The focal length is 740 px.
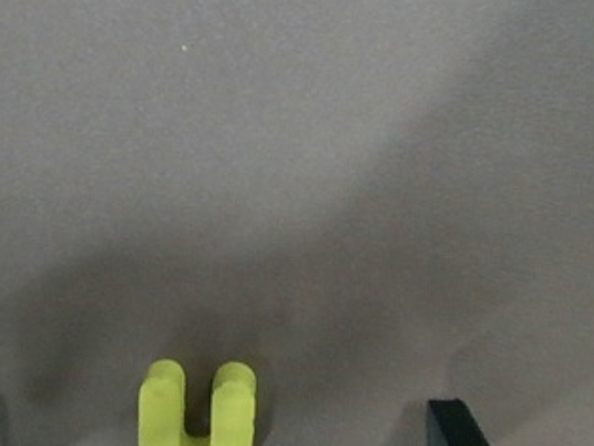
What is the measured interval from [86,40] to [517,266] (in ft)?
0.32

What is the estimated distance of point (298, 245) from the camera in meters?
0.15

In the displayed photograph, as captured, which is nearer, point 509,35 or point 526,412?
point 509,35

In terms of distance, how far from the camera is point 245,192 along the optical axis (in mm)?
147

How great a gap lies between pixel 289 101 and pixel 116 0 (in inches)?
1.51

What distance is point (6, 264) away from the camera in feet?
0.49

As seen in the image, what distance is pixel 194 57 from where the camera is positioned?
139 millimetres

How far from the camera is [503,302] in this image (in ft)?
0.51

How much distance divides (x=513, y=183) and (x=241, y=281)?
5.8 centimetres

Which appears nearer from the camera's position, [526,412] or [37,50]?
[37,50]

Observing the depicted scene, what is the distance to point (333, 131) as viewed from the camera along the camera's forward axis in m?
0.14

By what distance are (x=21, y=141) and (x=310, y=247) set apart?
0.06 meters

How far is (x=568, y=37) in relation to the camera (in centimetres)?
14.2

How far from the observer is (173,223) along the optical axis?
14.8cm

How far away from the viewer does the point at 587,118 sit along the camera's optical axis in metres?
0.15

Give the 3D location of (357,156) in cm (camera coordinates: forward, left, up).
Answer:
(14.6, -1.2, 1.3)

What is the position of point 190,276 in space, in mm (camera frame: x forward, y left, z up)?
(151, 22, -11)

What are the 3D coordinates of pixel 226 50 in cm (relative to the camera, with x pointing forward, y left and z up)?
(13.9, 1.4, 3.3)

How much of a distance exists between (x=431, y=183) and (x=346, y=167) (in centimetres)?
1.7

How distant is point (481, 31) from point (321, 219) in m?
0.05
